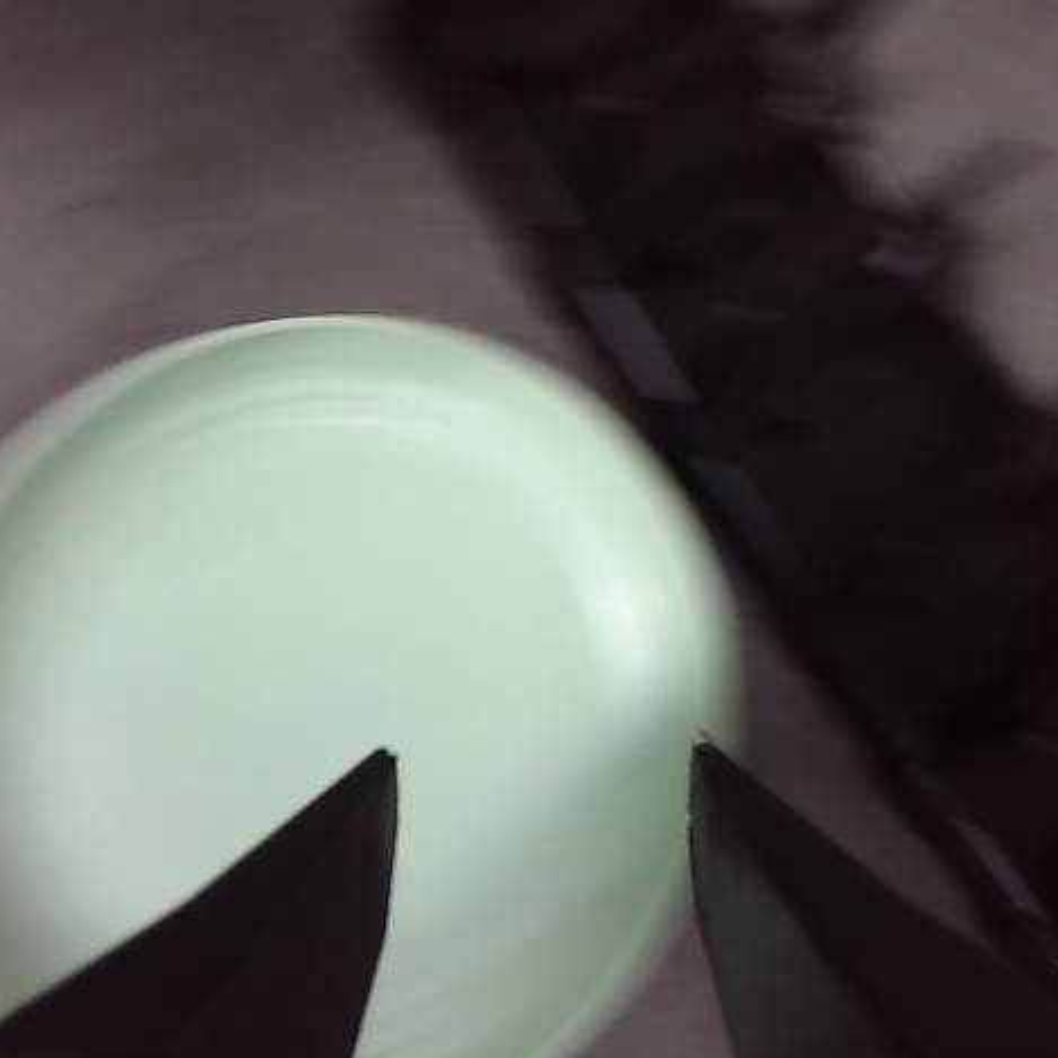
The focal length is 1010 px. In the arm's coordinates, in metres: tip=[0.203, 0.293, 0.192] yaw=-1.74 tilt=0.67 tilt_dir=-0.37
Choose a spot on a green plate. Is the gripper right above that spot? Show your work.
Green plate: at (289, 547)
Going straight down, the gripper lands at: (443, 807)
Gap right in the picture ≈ -0.046 m
Gap up in the picture ≈ 0.069 m
Picture right, in the arm's axes = (cos(yaw), sin(yaw)) = (cos(-1.74), sin(-1.74)) = (-0.168, -0.986)
Picture up, in the arm's axes = (-sin(yaw), cos(yaw)) = (0.986, -0.168)
Move = gap right × picture right + gap up × picture up = -0.046 × (-0.168, -0.986) + 0.069 × (0.986, -0.168) = (0.076, 0.034) m
Target = tip + move = (0.203, 0.293) + (0.076, 0.034) = (0.279, 0.327) m
Length of the move = √(0.076² + 0.034²) = 0.083 m
Lined up (within 0.02 m)? 0.083 ≥ 0.02, so no
